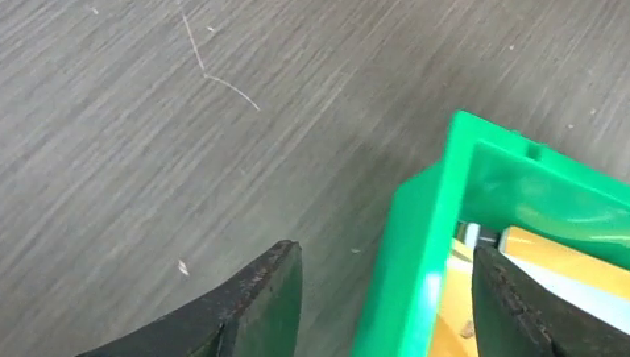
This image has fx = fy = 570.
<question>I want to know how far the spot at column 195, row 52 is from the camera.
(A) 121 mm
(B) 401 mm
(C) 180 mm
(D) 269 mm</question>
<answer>D</answer>
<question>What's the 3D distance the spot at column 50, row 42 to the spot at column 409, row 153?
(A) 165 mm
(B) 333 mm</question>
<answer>A</answer>
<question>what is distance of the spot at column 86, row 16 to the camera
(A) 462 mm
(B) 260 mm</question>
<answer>B</answer>
